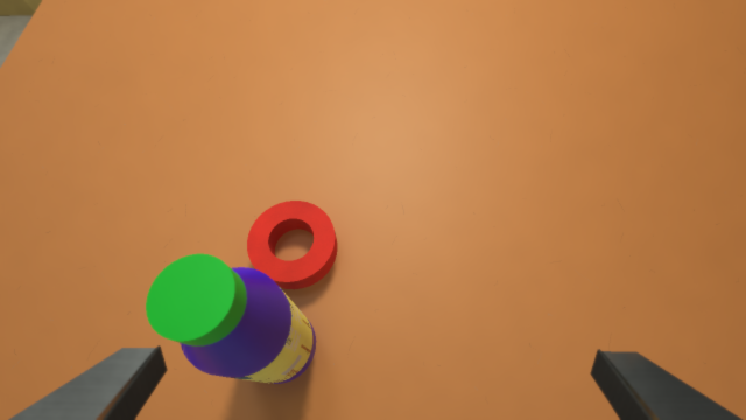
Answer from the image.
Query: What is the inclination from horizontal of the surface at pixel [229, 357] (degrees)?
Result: Approximately 69°.
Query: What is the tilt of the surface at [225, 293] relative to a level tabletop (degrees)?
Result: Approximately 0°.
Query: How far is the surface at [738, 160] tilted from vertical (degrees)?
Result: Approximately 90°.
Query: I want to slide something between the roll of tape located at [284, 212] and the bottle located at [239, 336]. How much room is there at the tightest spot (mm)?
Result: Approximately 14 millimetres.
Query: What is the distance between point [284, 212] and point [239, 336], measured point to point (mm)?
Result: Approximately 137 millimetres.
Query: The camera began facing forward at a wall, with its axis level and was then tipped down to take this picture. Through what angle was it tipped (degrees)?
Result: Approximately 63°.
